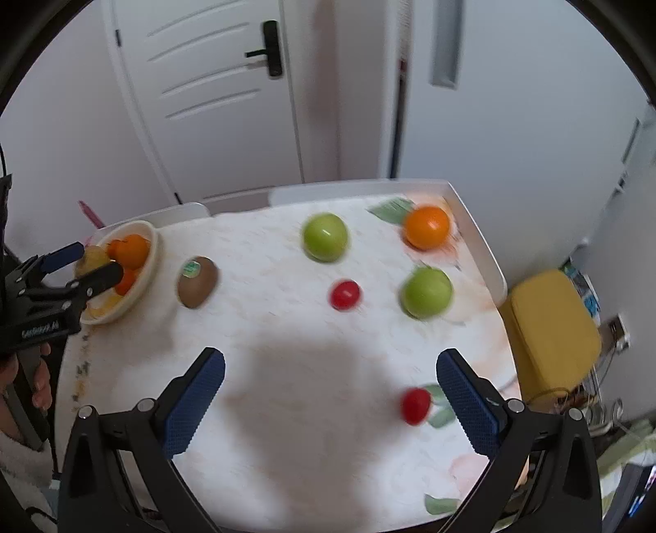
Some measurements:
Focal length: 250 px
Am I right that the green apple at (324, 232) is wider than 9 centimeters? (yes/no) no
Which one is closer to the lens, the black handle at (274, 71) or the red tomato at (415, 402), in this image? Between the black handle at (274, 71) and the red tomato at (415, 402), the one more in the foreground is the red tomato.
